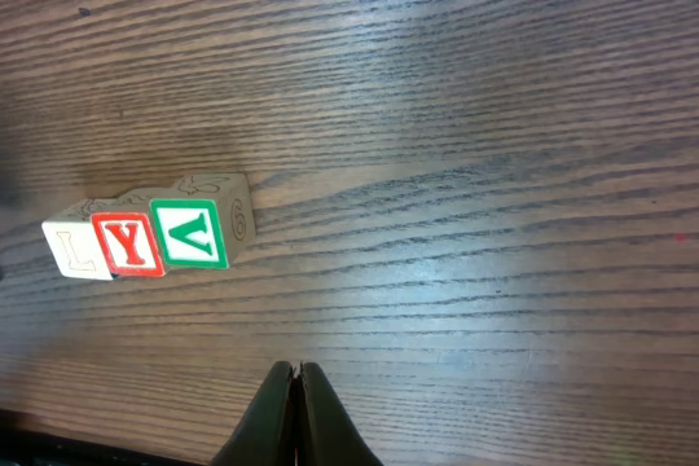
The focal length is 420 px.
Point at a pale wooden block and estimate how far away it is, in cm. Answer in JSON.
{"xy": [69, 228], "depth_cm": 18.4}
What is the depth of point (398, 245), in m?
0.173
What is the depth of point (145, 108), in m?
0.180
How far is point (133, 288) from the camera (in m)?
0.233
